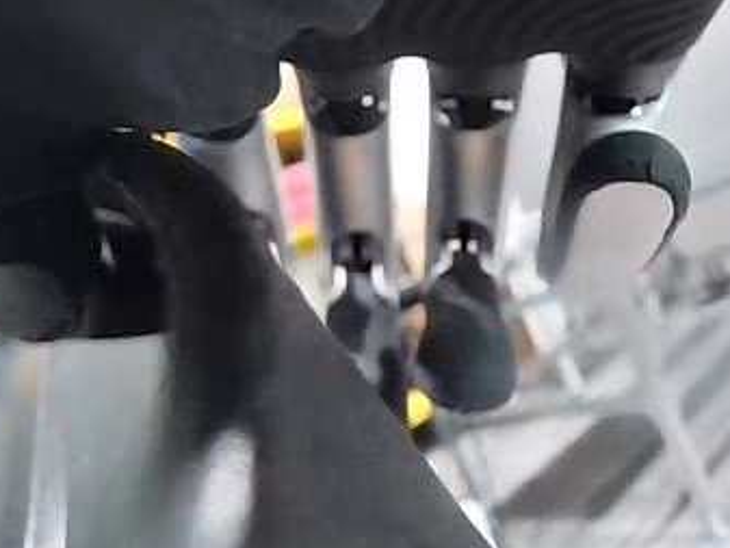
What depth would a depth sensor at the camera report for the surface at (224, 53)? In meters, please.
About 0.063 metres
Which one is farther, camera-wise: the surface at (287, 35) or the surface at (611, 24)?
The surface at (611, 24)
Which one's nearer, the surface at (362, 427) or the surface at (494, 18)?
The surface at (362, 427)
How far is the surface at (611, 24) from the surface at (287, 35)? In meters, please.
About 0.045 metres
